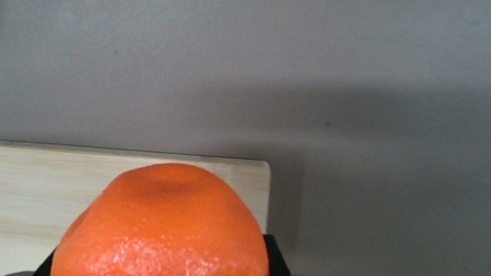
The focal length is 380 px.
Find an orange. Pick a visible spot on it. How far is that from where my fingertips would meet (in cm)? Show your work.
Where the fingertips would meet: at (170, 262), depth ≈ 16.4 cm
Orange: at (162, 266), depth ≈ 10.8 cm
Forward = object depth − fingertip depth = 10.8 − 16.4 = -5.6 cm
Right of the fingertips ≈ 0.1 cm
Down from the fingertips ≈ -2.0 cm
Straight-line distance = √(forward² + right² + down²) = √((-5.6)² + 0.1² + (-2.0)²) = 5.9 cm
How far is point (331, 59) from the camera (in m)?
0.246
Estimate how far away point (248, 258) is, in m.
0.115
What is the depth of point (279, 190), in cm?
26.3
